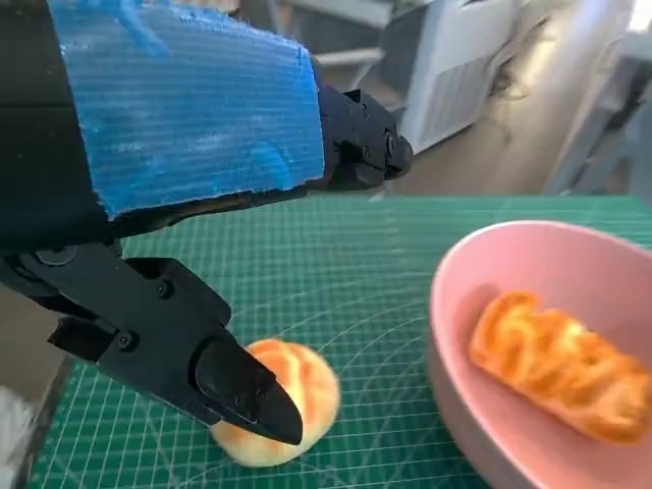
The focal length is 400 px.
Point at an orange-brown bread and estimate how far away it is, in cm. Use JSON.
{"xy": [572, 372], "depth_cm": 22.9}
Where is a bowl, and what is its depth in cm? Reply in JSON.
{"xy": [587, 272], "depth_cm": 28.3}
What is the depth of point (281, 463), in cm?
23.5
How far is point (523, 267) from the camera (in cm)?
29.0
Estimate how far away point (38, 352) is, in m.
0.28
